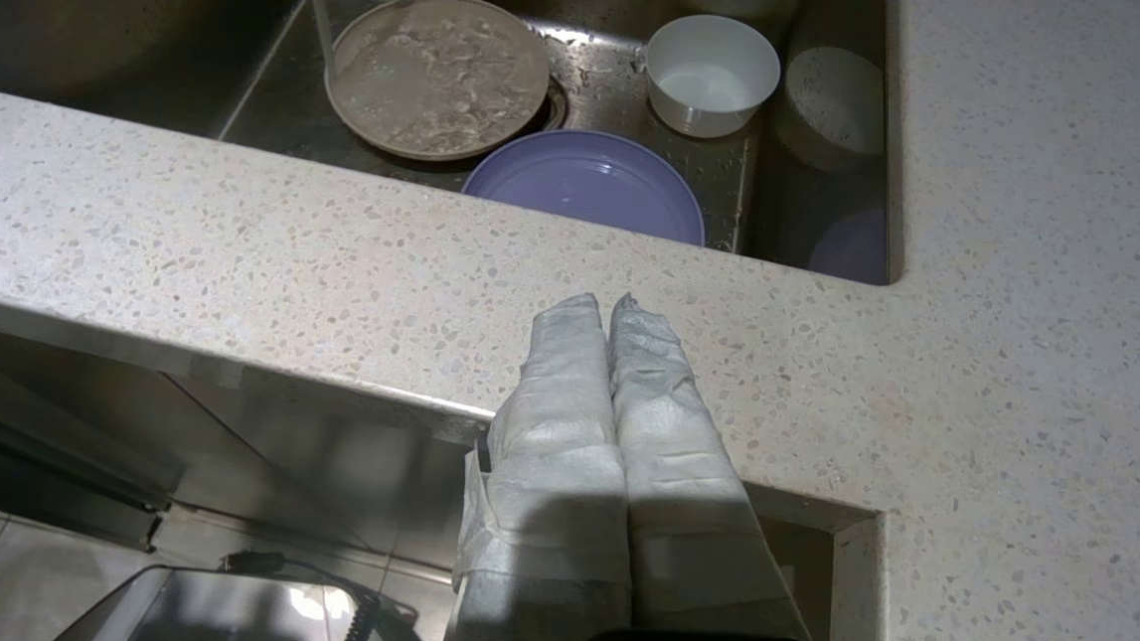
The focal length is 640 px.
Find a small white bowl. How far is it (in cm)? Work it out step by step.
Position in the image: (711, 73)
Edge pixels: (646, 77), (779, 77)
Span in the image = 779 - 646 = 133 px
Actual span ~ 11.8 cm
Distance from the camera = focal length * actual span / span in the image = 640 * 11.8 / 133 = 56.8 cm
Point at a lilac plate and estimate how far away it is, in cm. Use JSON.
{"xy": [587, 186], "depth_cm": 55.0}
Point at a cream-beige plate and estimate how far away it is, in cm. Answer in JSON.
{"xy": [438, 78], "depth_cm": 58.9}
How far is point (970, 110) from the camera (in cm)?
31.8
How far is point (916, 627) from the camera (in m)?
0.211
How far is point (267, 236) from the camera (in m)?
0.267
